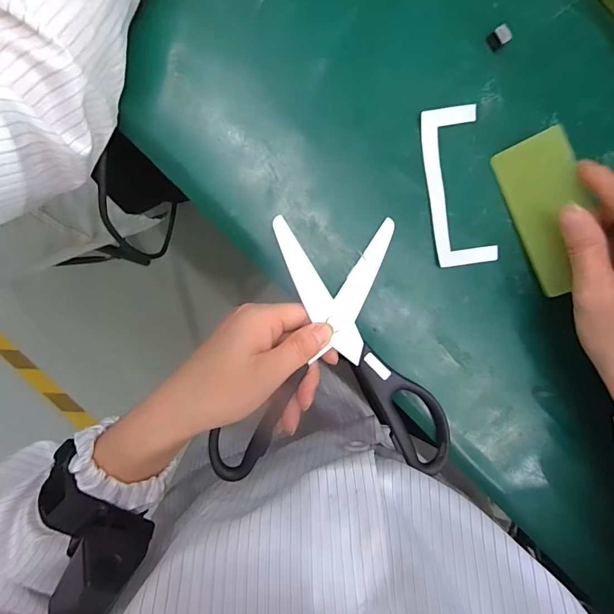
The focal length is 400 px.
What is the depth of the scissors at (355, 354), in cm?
25.3
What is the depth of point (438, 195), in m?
0.250
